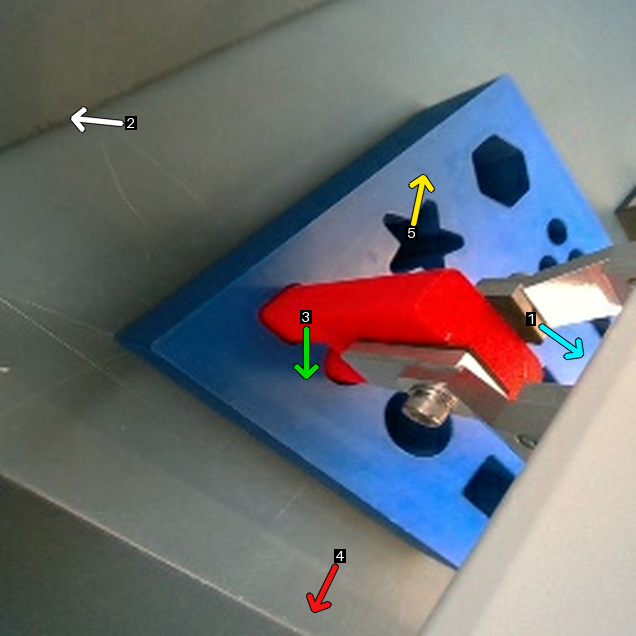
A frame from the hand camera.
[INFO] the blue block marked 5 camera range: 212mm.
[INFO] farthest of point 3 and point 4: Point 4.
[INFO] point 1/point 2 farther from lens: Point 1.
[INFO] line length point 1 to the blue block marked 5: 157mm.
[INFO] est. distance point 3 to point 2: 149mm.
